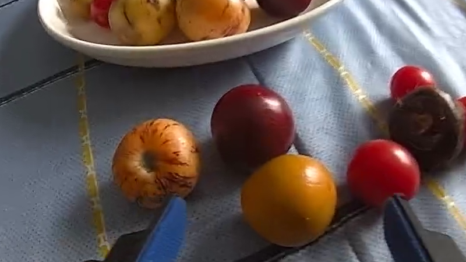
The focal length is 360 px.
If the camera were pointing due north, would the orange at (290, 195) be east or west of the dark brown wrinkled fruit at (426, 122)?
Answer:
West
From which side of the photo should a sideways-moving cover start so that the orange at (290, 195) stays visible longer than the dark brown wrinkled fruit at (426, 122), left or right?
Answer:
Right
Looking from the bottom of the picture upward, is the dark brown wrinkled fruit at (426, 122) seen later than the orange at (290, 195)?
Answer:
Yes
